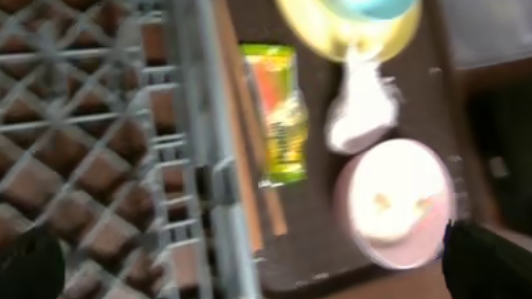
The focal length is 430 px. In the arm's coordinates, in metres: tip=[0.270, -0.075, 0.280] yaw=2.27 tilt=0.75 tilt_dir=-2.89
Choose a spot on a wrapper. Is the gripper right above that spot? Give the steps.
Wrapper: at (271, 109)
Where the gripper would land: (118, 200)
Gap right in the picture ~ 0.138 m
Gap up in the picture ~ 0.085 m
Picture right, in the arm's axes = (cos(yaw), sin(yaw)) = (cos(2.27), sin(2.27)) = (-0.644, 0.765)
Picture up, in the arm's axes = (-sin(yaw), cos(yaw)) = (-0.765, -0.644)
Move = gap right * picture right + gap up * picture up = 0.138 * (-0.644, 0.765) + 0.085 * (-0.765, -0.644) = (-0.154, 0.051) m
New position = tip + move = (0.270, -0.075) + (-0.154, 0.051) = (0.116, -0.024) m
Distance to move = sqrt((-0.154)**2 + 0.051**2) = 0.162 m
Lined up (within 0.02 m)? 0.162 >= 0.02, so no
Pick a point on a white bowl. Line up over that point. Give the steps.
White bowl: at (395, 201)
Where the gripper would land: (118, 200)
Gap right in the picture ~ 0.275 m
Gap up in the picture ~ -0.004 m
Picture right, in the arm's axes = (cos(yaw), sin(yaw)) = (cos(2.27), sin(2.27)) = (-0.644, 0.765)
Picture up, in the arm's axes = (-sin(yaw), cos(yaw)) = (-0.765, -0.644)
Move = gap right * picture right + gap up * picture up = 0.275 * (-0.644, 0.765) + (-0.004) * (-0.765, -0.644) = (-0.174, 0.213) m
New position = tip + move = (0.270, -0.075) + (-0.174, 0.213) = (0.096, 0.138) m
Distance to move = sqrt((-0.174)**2 + 0.213**2) = 0.275 m
Lined up to begin with (within 0.02 m)? 0.275 >= 0.02, so no
